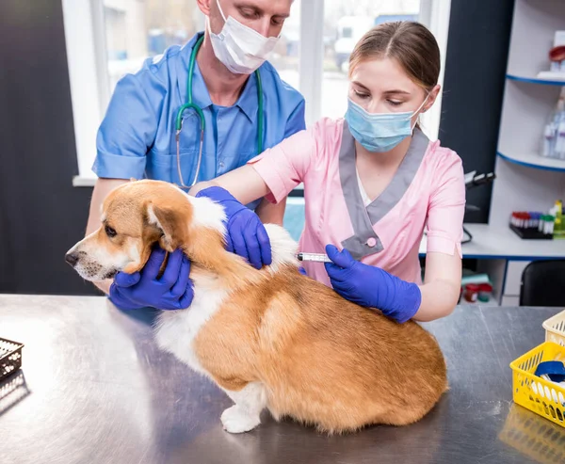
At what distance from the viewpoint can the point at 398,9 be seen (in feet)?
11.7

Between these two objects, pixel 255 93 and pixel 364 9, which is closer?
pixel 255 93

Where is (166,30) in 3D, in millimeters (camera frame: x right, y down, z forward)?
(-757, -1312, 3621)

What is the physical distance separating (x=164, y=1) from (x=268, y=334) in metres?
2.96

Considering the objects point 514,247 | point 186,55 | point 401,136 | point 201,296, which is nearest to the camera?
point 201,296

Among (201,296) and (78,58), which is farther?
(78,58)

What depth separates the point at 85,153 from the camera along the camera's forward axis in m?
3.58

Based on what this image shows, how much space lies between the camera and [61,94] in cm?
344

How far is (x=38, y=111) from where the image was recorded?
347cm

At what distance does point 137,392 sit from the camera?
4.59 ft

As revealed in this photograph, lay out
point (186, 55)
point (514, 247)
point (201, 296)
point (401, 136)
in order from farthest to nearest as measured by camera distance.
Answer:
point (514, 247) > point (186, 55) > point (401, 136) > point (201, 296)

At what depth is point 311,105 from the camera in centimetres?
377

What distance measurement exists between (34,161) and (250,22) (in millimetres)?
2510

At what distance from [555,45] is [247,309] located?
2703 mm

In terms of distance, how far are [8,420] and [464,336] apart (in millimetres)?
1258

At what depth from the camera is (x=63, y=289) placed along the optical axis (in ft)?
12.5

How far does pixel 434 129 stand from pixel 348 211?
7.19ft

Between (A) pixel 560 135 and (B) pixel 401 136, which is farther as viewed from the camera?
(A) pixel 560 135

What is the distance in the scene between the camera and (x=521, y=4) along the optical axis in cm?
310

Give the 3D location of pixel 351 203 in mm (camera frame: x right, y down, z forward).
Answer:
(195, -80, 1566)

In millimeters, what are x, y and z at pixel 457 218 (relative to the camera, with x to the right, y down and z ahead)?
(463, -35, 1475)

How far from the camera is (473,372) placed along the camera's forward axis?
1501 millimetres

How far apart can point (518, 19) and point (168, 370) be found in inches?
110
